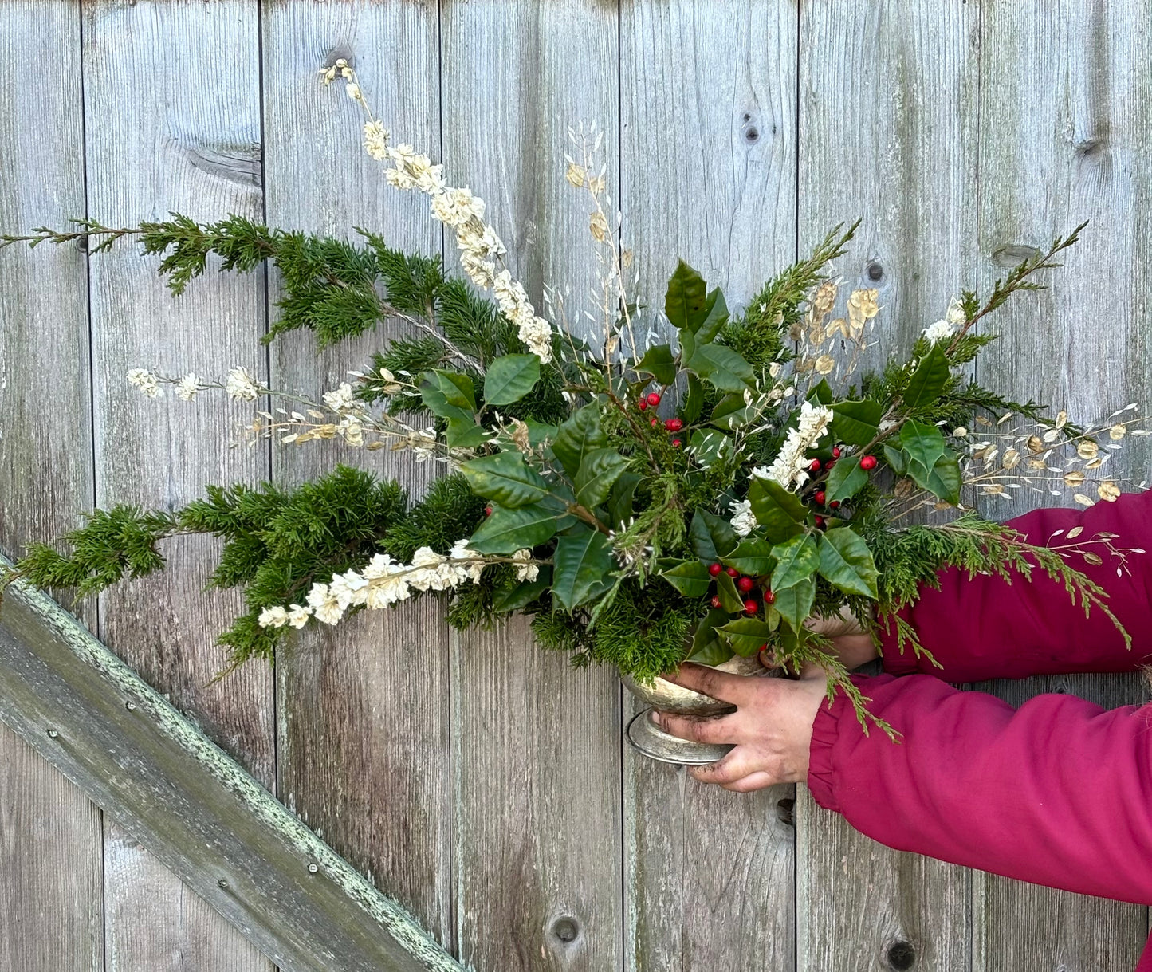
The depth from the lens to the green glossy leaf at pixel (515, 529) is 1.1 meters.
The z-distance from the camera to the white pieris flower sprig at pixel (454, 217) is 1.2 meters.
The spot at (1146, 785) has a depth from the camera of 1.2 meters.
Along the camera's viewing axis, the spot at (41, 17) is 1.5 meters out.
